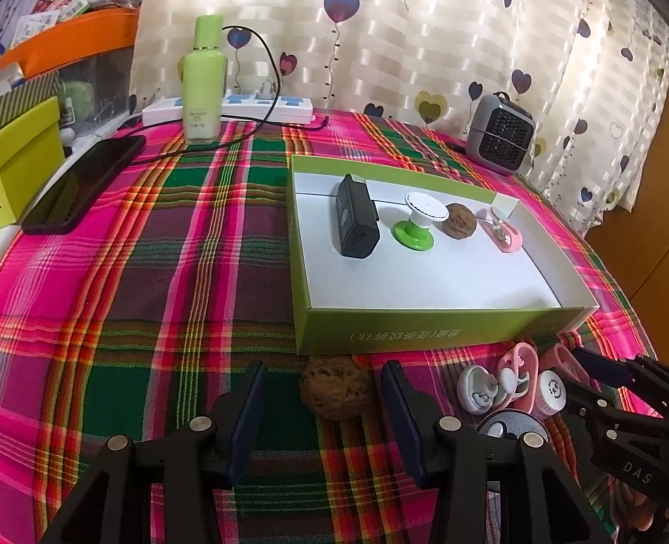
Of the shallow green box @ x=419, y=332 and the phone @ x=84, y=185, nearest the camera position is the shallow green box.
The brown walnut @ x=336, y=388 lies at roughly 10 cm from the camera.
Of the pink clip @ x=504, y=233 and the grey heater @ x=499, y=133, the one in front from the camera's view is the pink clip.
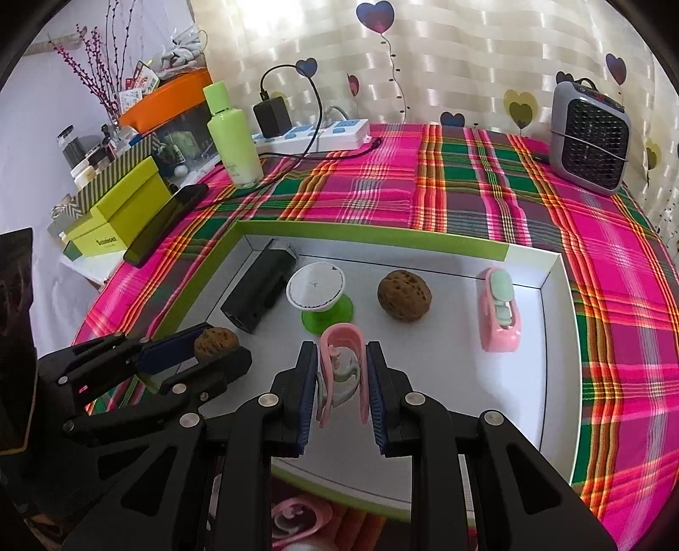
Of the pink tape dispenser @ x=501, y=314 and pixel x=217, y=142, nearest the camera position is the pink tape dispenser @ x=501, y=314.
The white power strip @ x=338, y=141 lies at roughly 33 cm from the camera.
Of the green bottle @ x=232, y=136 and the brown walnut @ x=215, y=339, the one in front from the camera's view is the brown walnut.
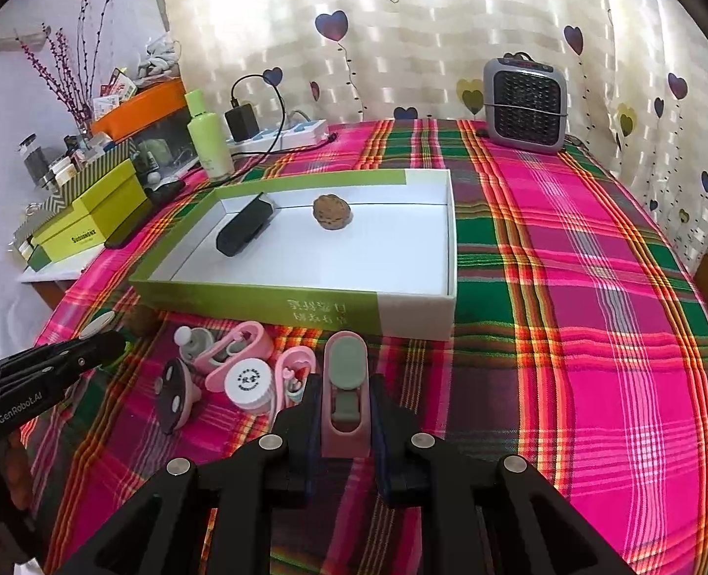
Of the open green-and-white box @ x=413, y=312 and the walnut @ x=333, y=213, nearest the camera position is the open green-and-white box.
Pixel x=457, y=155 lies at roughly 34 cm from the camera.
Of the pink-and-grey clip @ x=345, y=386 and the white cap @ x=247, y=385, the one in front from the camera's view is the pink-and-grey clip.
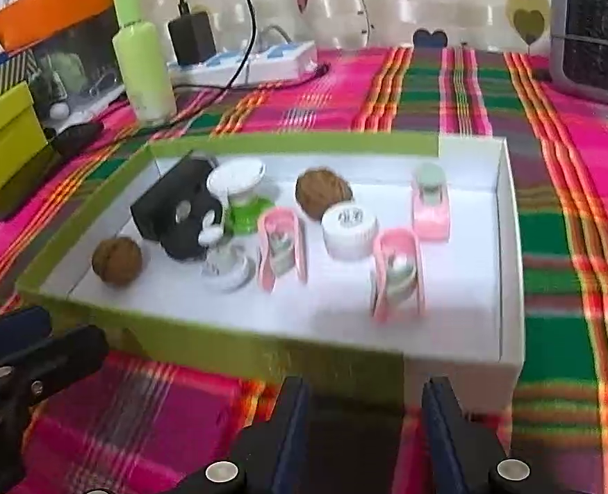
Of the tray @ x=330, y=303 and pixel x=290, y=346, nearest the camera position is pixel x=290, y=346.
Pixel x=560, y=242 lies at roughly 19 cm from the camera.
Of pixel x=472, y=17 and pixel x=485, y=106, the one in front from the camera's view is pixel x=485, y=106.
